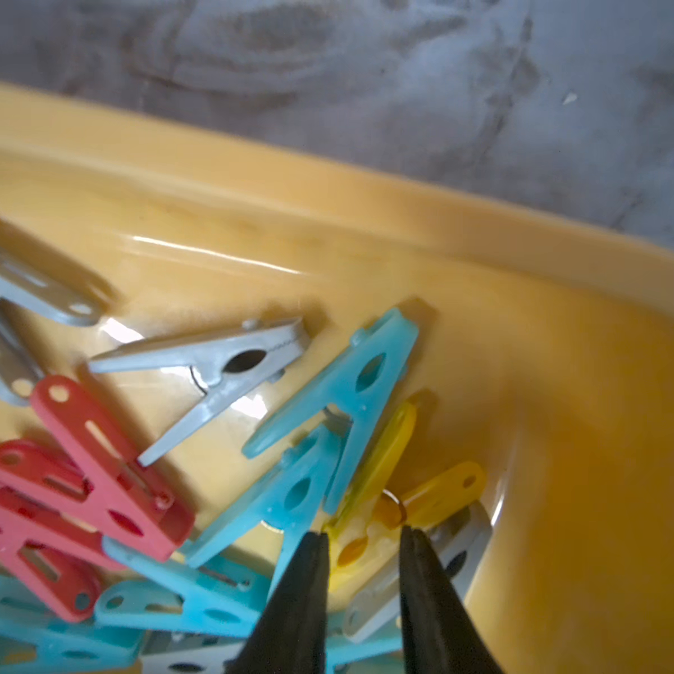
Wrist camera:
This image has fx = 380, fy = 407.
### Which horizontal and vertical shift centers the end effector on the clothespins seen at (x=236, y=367) in mm?
35mm to the left; 36mm up.

### If the gripper moves 50mm in the direction it points, is it still short of the clothespins seen at (x=236, y=367), or not? True or false?
False.

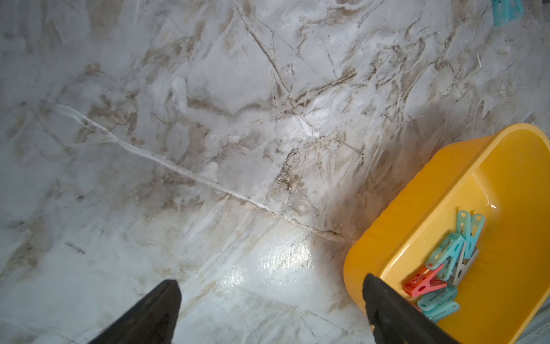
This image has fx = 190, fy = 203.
### If the gripper moves 80mm in the direction it points, is it still short of the clothespins seen at (x=446, y=268), or not? True or false?
True.

